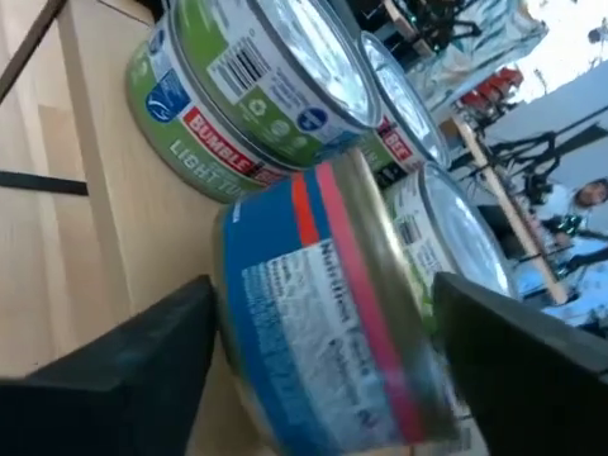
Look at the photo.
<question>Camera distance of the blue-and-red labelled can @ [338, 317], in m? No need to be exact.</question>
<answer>0.09m</answer>
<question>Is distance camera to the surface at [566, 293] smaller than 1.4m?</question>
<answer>no</answer>
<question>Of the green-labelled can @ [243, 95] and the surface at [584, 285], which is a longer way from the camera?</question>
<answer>the surface at [584, 285]</answer>
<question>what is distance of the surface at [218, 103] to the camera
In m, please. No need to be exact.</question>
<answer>0.14m</answer>
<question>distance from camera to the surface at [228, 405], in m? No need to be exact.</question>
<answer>0.13m</answer>
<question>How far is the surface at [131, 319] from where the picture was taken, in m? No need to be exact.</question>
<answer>0.07m</answer>
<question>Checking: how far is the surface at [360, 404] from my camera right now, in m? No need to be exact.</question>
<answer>0.09m</answer>
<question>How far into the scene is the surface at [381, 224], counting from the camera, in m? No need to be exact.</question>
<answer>0.09m</answer>
